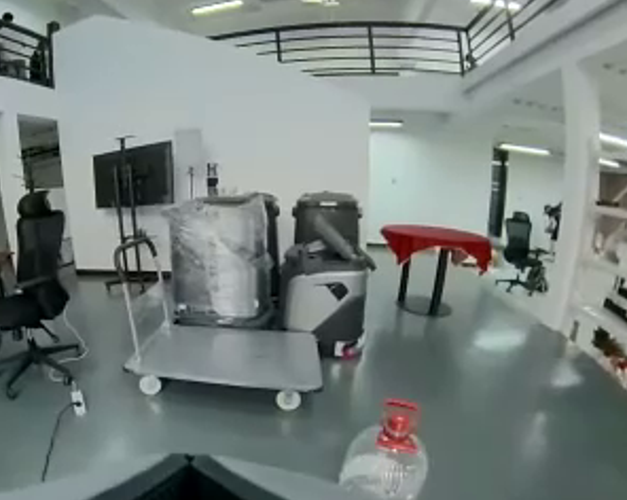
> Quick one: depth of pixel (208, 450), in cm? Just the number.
120.3
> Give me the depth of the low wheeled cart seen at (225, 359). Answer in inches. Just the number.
66.1
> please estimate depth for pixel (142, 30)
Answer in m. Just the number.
3.250
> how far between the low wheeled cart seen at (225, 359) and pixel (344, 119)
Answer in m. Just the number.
2.799
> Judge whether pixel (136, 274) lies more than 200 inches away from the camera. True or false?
false
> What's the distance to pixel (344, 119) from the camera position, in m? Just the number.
3.485
